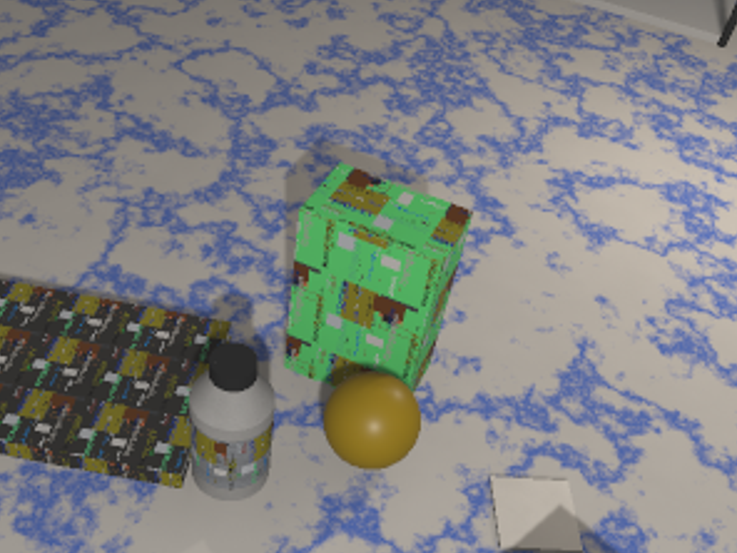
Question: Please compute the straight-line distance between the book @ 53,379 and the surface at 409,51. [centimeters]
Answer: 65.9 cm

Question: In terms of distance to the camera, which is greater: the book @ 53,379 or the bottle @ 232,424?
Answer: The book

Question: Give me the range from the camera to the surface at 192,210. [centimeters]
Answer: 80.5 cm

Question: Do you think the surface at 222,419 or the surface at 409,51 is closer to the camera?
Answer: The surface at 222,419

Question: What is the distance between the camera and the surface at 339,252 in centimeters?
Answer: 57.8 cm

Question: Which lies at a shorter distance from the camera: the surface at 683,36 or the surface at 48,479?
Answer: The surface at 48,479

Question: What is the true 3D distance from the surface at 339,252 to the bottle @ 232,424 in centimeters?
Answer: 13.8 cm

Question: How much is the distance from the surface at 683,36 to the surface at 48,479 in centimeters?
Answer: 103.5 cm

